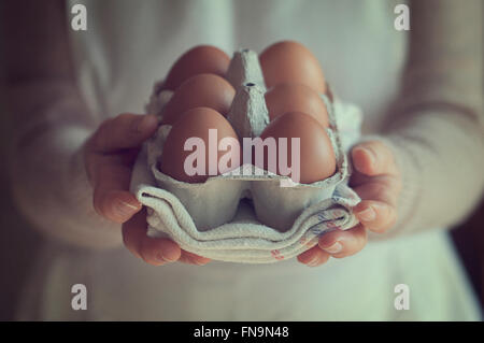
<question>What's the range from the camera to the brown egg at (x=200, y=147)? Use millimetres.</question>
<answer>395 millimetres</answer>
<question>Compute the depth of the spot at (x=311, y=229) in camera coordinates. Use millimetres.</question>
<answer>389 millimetres</answer>
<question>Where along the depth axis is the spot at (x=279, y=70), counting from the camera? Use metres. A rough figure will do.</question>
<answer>0.47 metres</answer>
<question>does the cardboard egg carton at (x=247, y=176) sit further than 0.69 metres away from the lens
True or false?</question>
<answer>false</answer>
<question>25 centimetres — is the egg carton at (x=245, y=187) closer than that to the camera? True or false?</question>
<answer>false</answer>
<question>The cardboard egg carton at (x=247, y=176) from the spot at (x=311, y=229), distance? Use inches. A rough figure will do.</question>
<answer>2 inches</answer>
